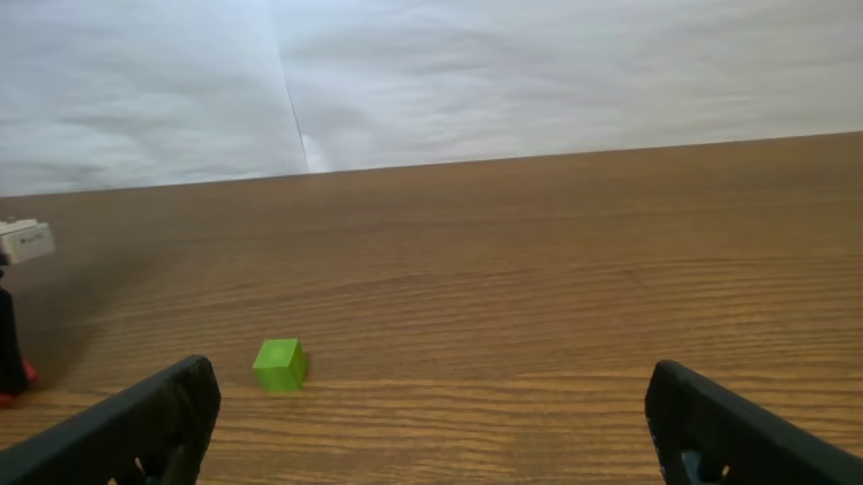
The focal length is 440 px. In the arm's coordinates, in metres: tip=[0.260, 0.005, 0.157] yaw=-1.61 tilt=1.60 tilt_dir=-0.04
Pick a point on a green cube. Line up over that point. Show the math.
Green cube: at (279, 365)
Spot straight below the gripper: below the picture
Gap right in the picture ≈ -0.131 m
Gap up in the picture ≈ 0.137 m
Picture right, in the arm's axes = (cos(yaw), sin(yaw)) = (cos(-1.61), sin(-1.61)) = (-0.039, -0.999)
Picture up, in the arm's axes = (-sin(yaw), cos(yaw)) = (0.999, -0.039)
Move = gap right * picture right + gap up * picture up = -0.131 * (-0.039, -0.999) + 0.137 * (0.999, -0.039) = (0.142, 0.126) m
New position = tip + move = (0.260, 0.005) + (0.142, 0.126) = (0.402, 0.131) m
Length of the move = sqrt(0.142^2 + 0.126^2) = 0.190 m
Lined up before the move (within 0.02 m)? 0.190 >= 0.02, so no
